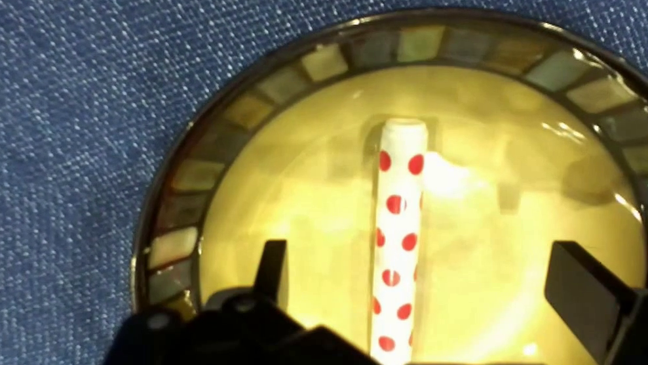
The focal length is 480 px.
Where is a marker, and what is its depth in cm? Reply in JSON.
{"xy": [398, 243], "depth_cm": 19.0}
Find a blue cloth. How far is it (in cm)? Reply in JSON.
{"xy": [21, 131], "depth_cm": 20.5}
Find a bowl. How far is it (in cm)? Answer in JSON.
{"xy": [309, 164], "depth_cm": 18.6}
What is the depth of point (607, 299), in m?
0.13
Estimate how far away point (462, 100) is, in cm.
17.2
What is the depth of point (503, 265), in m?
0.20
